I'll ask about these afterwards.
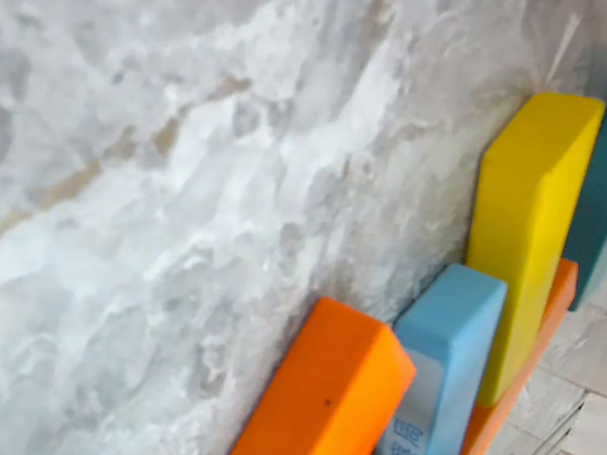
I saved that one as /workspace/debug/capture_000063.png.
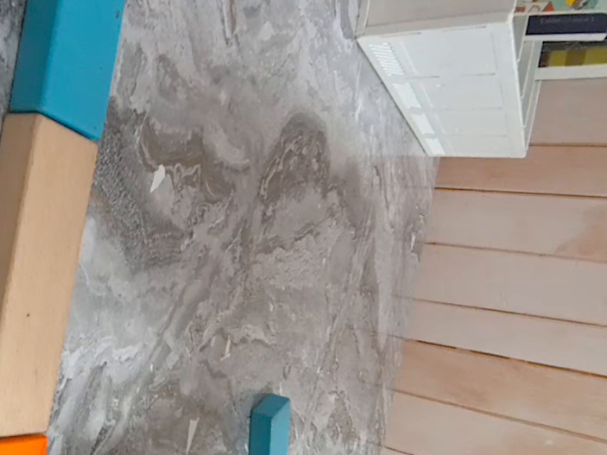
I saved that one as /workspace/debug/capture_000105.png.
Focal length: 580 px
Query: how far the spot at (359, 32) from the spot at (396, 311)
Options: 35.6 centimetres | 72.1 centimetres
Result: 35.6 centimetres
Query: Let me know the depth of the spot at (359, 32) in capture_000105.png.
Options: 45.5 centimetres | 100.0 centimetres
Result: 45.5 centimetres
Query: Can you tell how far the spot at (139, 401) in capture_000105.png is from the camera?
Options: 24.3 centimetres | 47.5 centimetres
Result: 24.3 centimetres
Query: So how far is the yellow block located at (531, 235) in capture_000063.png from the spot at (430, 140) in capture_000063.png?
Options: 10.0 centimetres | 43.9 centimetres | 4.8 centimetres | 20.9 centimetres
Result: 4.8 centimetres
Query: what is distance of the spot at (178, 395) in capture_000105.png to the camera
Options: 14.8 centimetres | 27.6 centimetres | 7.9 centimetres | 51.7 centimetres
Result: 27.6 centimetres
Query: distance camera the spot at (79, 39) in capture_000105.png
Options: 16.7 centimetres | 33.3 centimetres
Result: 16.7 centimetres
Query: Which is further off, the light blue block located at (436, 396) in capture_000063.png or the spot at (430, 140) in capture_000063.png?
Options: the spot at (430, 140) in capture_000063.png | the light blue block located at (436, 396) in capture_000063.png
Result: the light blue block located at (436, 396) in capture_000063.png
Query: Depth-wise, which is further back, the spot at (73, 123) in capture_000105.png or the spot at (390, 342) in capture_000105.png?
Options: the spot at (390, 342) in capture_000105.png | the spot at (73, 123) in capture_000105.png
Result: the spot at (390, 342) in capture_000105.png
